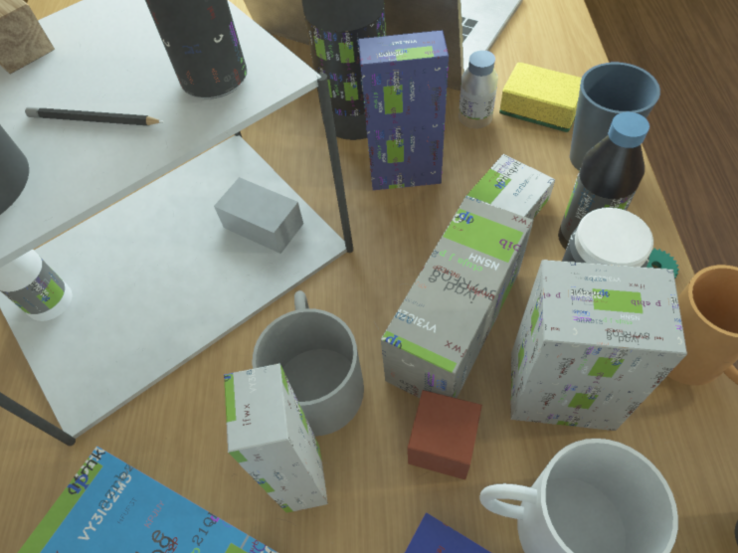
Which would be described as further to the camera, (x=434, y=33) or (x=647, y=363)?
(x=434, y=33)

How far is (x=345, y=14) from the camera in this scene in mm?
592

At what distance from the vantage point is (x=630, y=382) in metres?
0.433

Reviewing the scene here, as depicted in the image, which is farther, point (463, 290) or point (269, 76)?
point (463, 290)

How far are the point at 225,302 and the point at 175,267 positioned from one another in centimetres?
7.8

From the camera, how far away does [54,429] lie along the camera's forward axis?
51.8 centimetres

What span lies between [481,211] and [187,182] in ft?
1.210

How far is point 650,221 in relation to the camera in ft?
2.107

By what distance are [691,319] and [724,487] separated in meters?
0.147

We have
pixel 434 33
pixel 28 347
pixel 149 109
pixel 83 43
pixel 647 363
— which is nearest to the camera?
pixel 647 363

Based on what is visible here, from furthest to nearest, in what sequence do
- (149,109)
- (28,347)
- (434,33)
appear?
1. (28,347)
2. (434,33)
3. (149,109)

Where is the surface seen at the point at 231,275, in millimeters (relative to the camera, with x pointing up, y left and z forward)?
(2, 150, 633)

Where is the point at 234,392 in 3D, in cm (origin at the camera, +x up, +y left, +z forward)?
(-7.3, 8.4, 36.5)

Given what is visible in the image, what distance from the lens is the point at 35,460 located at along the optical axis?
0.544m

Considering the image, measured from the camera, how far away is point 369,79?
0.556 meters

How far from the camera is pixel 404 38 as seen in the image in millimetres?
559

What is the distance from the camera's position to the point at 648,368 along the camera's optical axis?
0.410 metres

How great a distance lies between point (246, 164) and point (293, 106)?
0.119 metres

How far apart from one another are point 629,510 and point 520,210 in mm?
304

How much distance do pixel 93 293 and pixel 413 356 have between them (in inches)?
14.58

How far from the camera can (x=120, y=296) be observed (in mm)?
627

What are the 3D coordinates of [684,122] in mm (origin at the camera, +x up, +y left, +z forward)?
(442, -909, 1673)
